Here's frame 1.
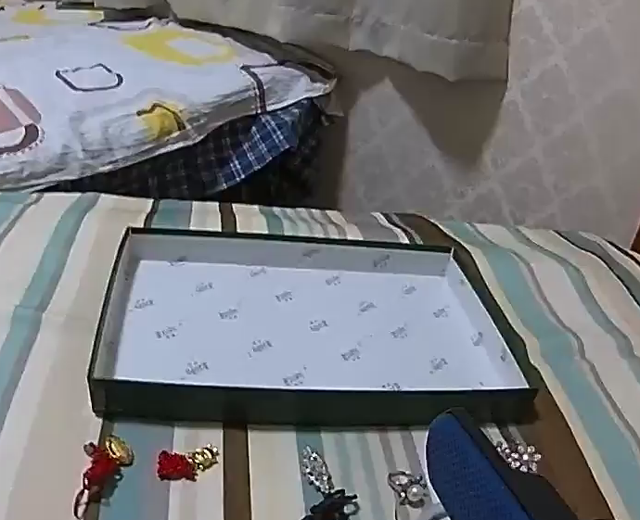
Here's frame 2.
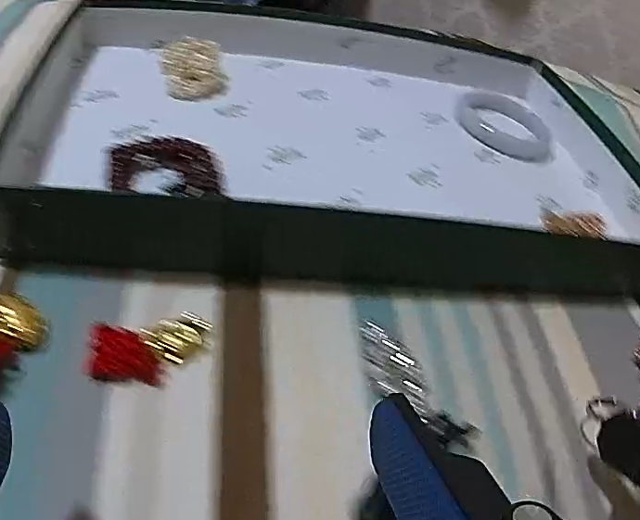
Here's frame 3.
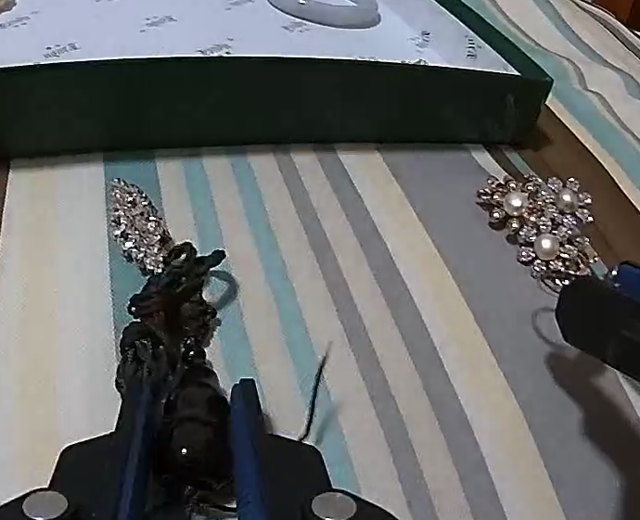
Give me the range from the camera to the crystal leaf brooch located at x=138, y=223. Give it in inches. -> Approximately 6.2in.
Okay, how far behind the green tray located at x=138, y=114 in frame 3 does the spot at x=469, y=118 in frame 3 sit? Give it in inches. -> Approximately 2.0in.
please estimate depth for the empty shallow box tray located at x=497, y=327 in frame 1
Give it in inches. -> Approximately 19.0in.
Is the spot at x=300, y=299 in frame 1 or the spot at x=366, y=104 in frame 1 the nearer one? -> The spot at x=300, y=299 in frame 1.
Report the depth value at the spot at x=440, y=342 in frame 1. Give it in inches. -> Approximately 19.6in.
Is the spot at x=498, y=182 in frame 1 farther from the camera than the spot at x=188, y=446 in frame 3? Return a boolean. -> True
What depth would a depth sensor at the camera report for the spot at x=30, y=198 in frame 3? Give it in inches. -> Approximately 6.4in.
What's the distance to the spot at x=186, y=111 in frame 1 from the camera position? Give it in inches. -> Approximately 37.2in.
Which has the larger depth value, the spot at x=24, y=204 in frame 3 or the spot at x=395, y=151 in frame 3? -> The spot at x=395, y=151 in frame 3.
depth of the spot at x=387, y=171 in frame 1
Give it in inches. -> Approximately 49.2in.
